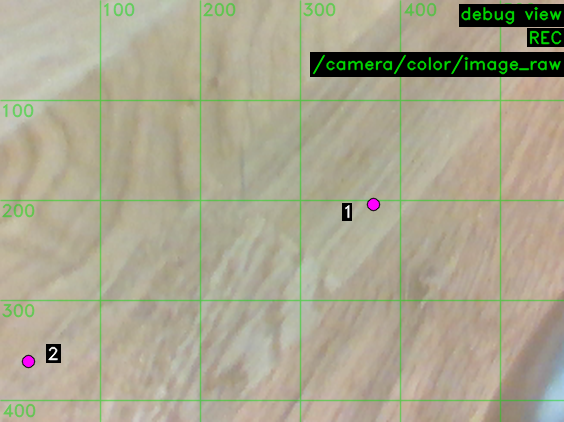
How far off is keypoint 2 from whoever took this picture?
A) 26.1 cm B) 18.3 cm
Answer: A)
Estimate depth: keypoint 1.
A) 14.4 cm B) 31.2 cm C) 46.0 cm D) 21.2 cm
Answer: B)
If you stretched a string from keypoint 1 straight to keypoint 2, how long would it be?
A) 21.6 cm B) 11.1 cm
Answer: B)
